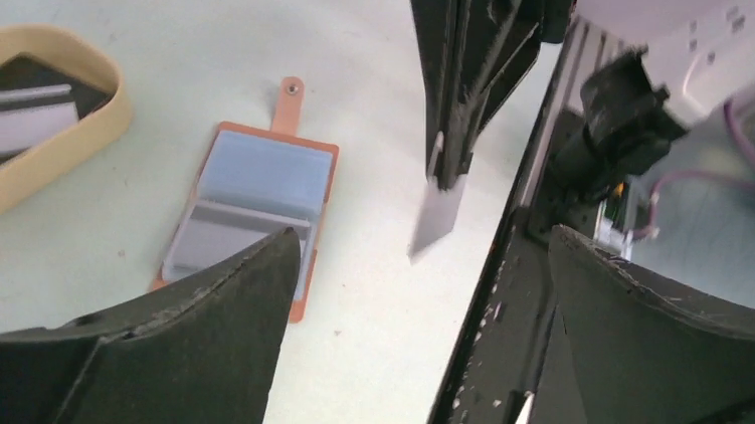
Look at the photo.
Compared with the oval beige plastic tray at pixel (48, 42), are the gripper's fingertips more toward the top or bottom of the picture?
Bottom
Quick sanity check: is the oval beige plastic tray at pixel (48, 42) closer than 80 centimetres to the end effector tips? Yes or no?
Yes
